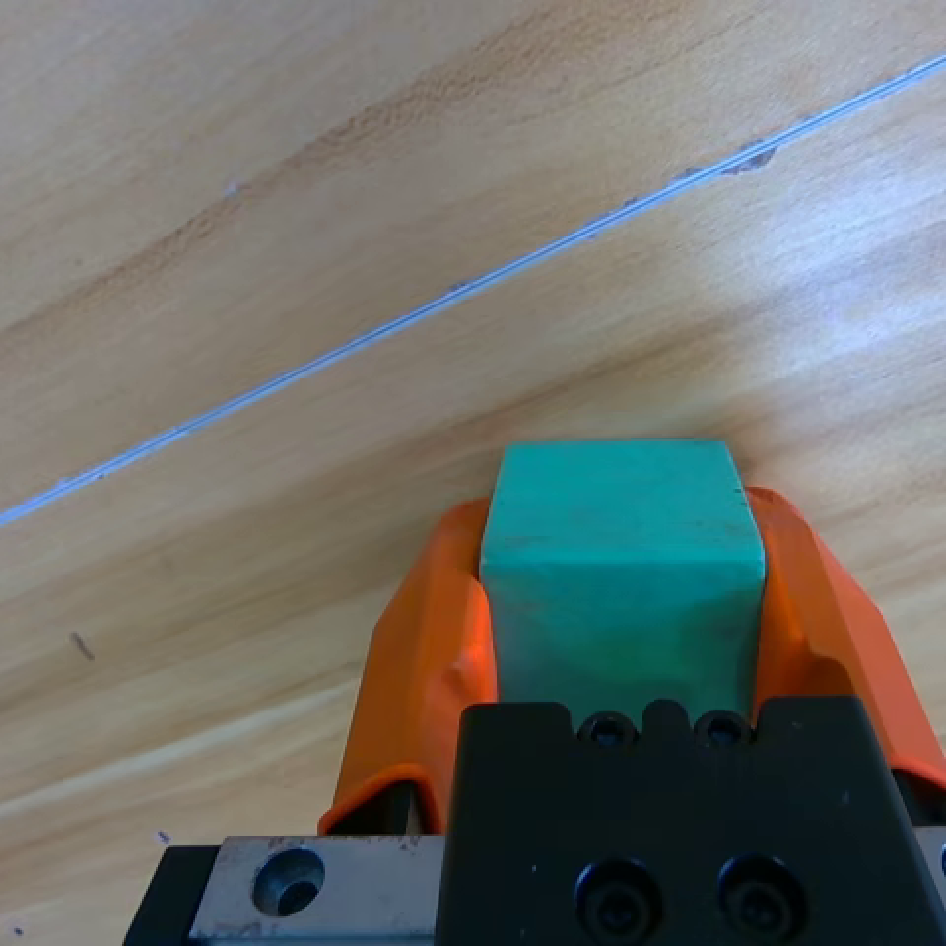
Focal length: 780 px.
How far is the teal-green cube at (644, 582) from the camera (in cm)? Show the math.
True size ≈ 3.9 cm
Endpoints: (481, 582), (763, 582)
Size in the image = 763 − 481 = 282 px
Depth = focal length × true size ÷ size in the image = 780 × 3.9 ÷ 282 = 10.8 cm
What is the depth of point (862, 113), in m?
0.11
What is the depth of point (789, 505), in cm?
12.9
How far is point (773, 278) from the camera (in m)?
0.13
